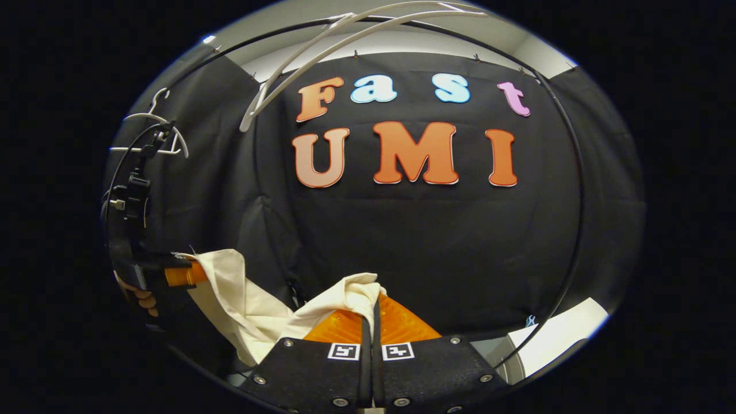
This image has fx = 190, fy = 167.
Which is nearer in depth, the spot at 401,334 or the spot at 437,149? Answer in a sentence.
That's the spot at 401,334.
What's the depth of the spot at 494,115 in this frame? Round it. Tell me briefly.
26 inches.
What's the camera depth reading for the spot at 464,269? Round it. Tell me briefly.
About 31 inches.
Less than 20 inches from the camera: is that where the spot at 288,212 is?
no
